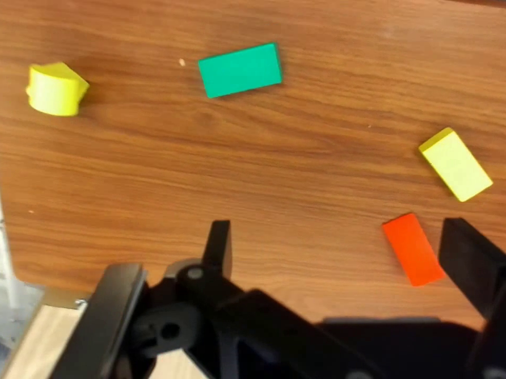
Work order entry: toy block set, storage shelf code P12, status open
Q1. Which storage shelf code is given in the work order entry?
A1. P12

Q2. What would you say the width of the orange-red block near (413,249) is?
A2. Close to 1.3 in.

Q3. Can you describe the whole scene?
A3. The view looks down on a brown wood-grain surface with a green block near the top, a yellow block and an orange-red block on the right, and a curved yellow piece on the left. Dark gripper parts fill much of the bottom edge. A pale, light-colored area is visible at the lower left, past the edge of the surface.

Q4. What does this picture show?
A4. A black gripper is held over a wooden surface with a few small colored blocks scattered on it.

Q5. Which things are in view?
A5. Green block, two yellow pieces, orange-red block, black gripper, wooden surface

